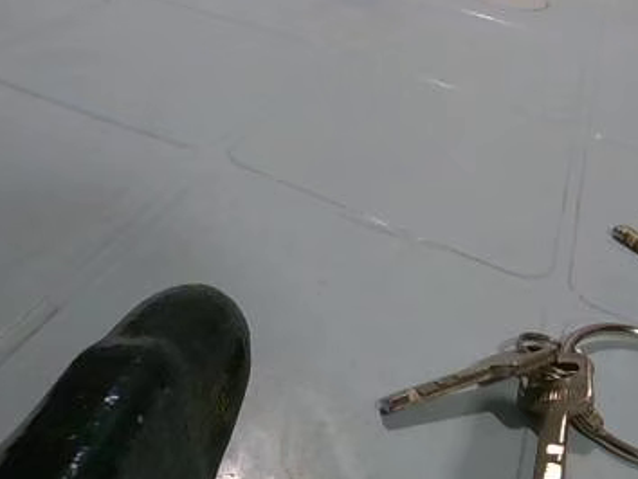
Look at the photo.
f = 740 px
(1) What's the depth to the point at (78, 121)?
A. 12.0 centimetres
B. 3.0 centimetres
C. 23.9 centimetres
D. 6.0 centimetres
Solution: C.
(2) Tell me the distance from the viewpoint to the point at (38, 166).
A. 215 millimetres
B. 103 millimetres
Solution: A.
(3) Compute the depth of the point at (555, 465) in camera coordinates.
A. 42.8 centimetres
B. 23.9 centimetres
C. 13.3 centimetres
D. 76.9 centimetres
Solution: C.
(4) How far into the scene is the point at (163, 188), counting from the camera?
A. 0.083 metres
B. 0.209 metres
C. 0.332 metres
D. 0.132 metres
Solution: B.
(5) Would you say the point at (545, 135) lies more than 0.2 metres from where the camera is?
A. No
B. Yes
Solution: B.
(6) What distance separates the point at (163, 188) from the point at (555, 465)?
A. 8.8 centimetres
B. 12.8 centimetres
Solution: B.
